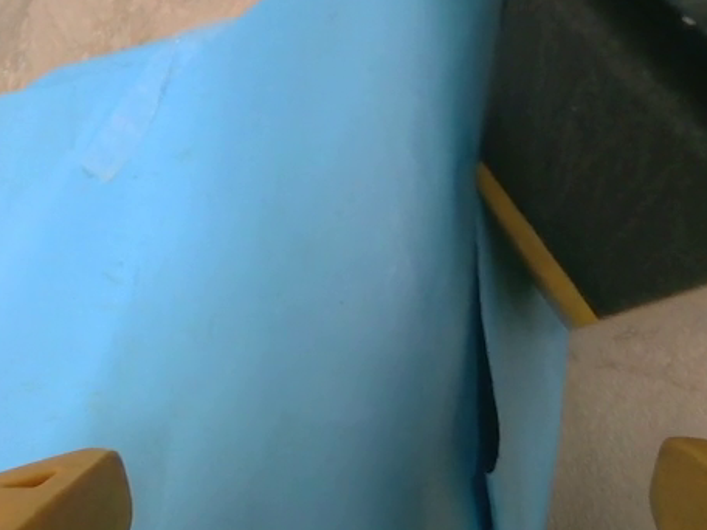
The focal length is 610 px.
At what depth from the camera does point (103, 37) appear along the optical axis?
0.338 m

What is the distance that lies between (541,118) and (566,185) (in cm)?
1.1

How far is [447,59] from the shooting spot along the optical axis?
116 millimetres

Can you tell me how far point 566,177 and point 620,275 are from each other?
17 millimetres

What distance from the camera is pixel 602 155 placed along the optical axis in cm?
8.3

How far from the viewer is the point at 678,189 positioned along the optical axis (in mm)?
74

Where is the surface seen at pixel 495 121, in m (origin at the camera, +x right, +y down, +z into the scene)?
(0.024, -0.025, 0.102)

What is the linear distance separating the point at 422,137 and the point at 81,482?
0.078 m

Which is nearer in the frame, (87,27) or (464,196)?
(464,196)

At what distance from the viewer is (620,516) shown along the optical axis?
0.138m

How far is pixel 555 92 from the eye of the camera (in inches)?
3.47

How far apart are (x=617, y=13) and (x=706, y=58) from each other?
0.013 m

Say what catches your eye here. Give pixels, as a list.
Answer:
- paper [231, 313]

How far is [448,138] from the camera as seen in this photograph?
11.2 centimetres

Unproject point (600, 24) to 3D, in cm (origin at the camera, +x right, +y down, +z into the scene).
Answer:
(3.4, -3.3, 8.0)

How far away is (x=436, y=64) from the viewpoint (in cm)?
11.5

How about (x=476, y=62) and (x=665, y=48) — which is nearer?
(x=665, y=48)
